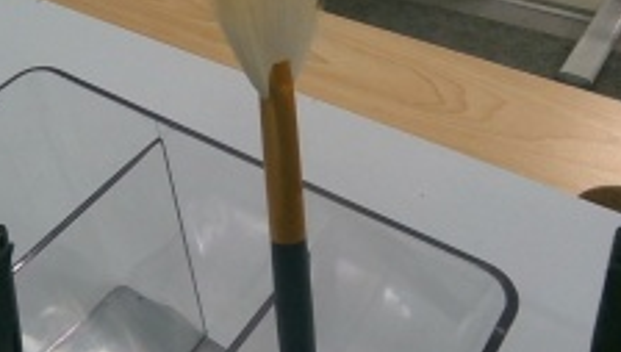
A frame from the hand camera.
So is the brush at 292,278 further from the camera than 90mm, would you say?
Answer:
yes
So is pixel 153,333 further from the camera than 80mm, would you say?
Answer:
yes
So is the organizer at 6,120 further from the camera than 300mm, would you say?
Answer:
no
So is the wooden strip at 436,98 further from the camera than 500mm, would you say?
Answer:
no
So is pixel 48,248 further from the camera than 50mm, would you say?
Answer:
yes
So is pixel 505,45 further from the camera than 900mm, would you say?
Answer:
yes
